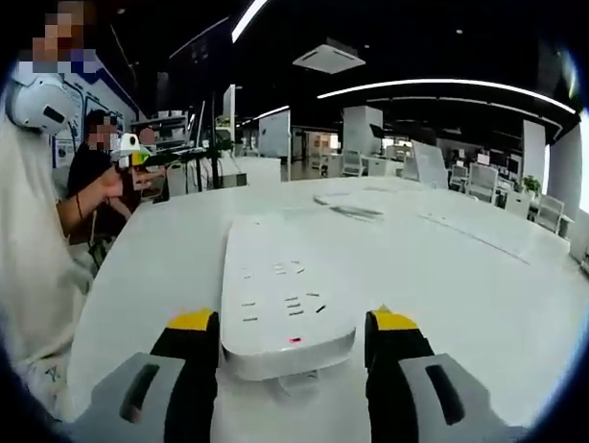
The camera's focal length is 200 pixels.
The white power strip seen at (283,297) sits 11.5 centimetres from the camera.
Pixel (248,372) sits 7.8 centimetres from the camera.
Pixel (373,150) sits 599.7 centimetres from the camera.
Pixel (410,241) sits 27.2 centimetres from the camera.
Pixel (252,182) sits 206.7 centimetres from the camera.
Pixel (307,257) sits 16.5 centimetres from the camera.
